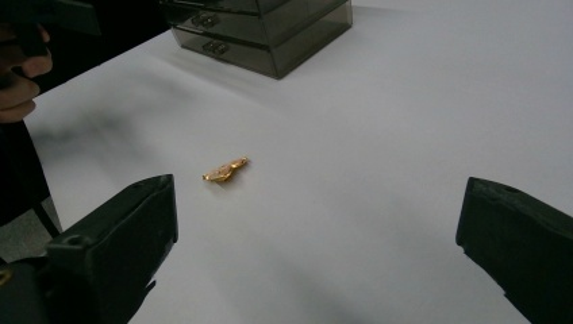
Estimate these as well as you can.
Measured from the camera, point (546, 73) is 0.217 metres away.
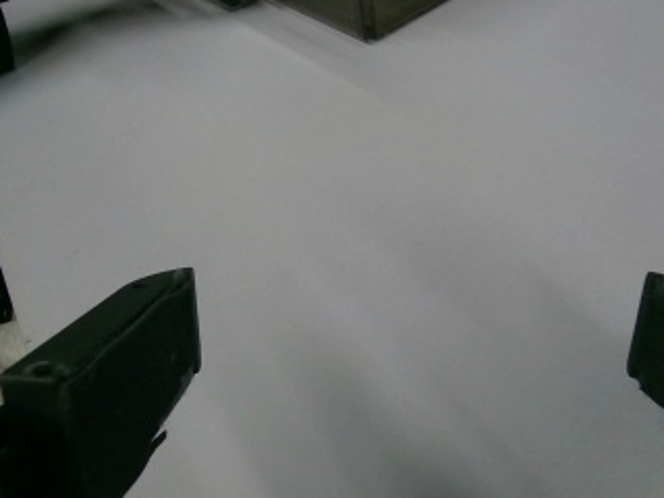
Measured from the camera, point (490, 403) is 0.139 metres away.
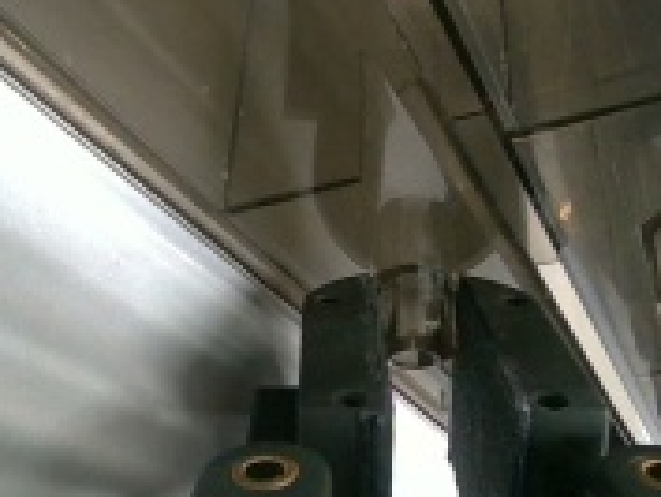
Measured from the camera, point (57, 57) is 0.080 metres away.
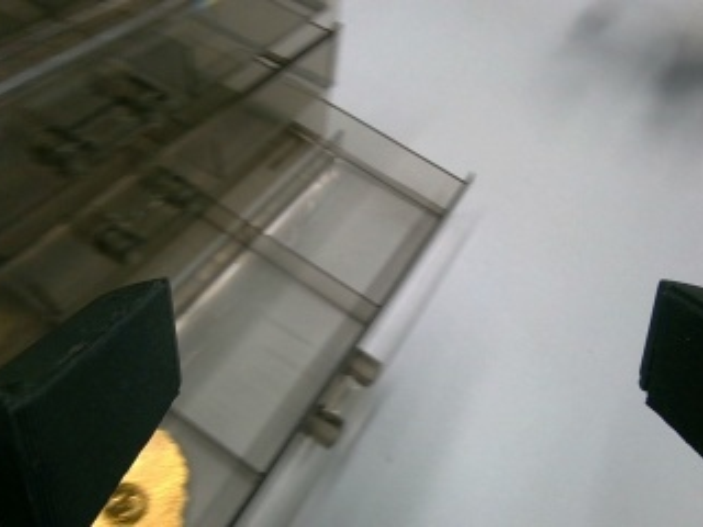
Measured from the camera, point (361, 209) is 0.235 metres away.
